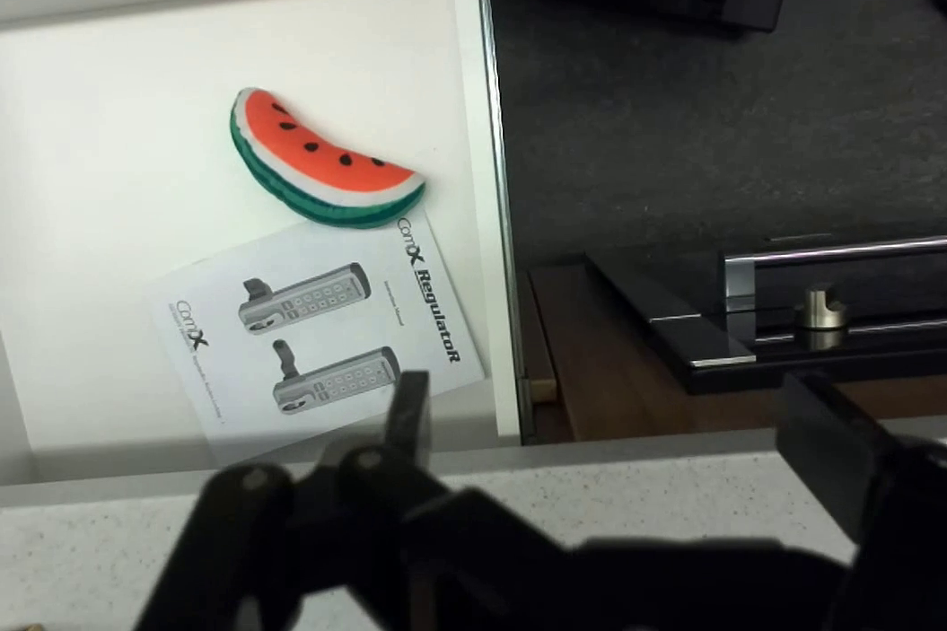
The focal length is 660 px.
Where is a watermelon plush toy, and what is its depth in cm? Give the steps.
Position in the image: (342, 188)
Edges: (229, 123), (400, 216)
Size in the image = √((400 - 229)² + (216 - 123)²) = 195 px
Physical size ≈ 12.6 cm
Depth = focal length · physical size / size in the image = 660 · 12.6 / 195 = 42.6 cm
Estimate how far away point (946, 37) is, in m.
1.068
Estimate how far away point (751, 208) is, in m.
1.143
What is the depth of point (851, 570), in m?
0.080
